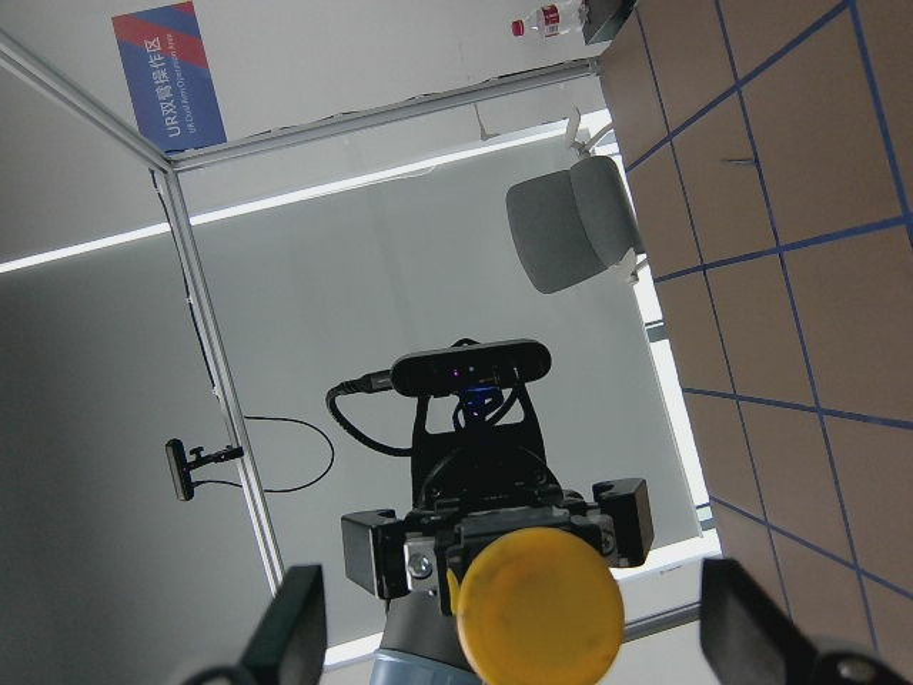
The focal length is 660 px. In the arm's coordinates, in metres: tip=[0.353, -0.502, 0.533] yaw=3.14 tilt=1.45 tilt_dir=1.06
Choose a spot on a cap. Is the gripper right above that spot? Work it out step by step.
Cap: at (537, 607)
Where the gripper would land: right of the image
Offset right in the image ≈ 0.007 m, after correcting for the viewing angle (in raw pixels, the point is left of the landing spot)
Offset up in the image ≈ -0.021 m
Image right, in the arm's axes = (cos(yaw), sin(yaw)) = (cos(3.14), sin(3.14)) = (-1.000, 0.002)
Image up, in the arm's axes = (-sin(yaw), cos(yaw)) = (-0.002, -1.000)
Move = offset right × image right + offset up × image up = 0.007 × (-1.000, 0.002) + (-0.021) × (-0.002, -1.000) = (-0.007, 0.021) m
Goal = tip + move = (0.353, -0.502) + (-0.007, 0.021) = (0.346, -0.481) m
Length of the move = √((-0.007)² + 0.021²) = 0.022 m
Lined up (within 0.02 m)? 0.022 ≥ 0.02, so no
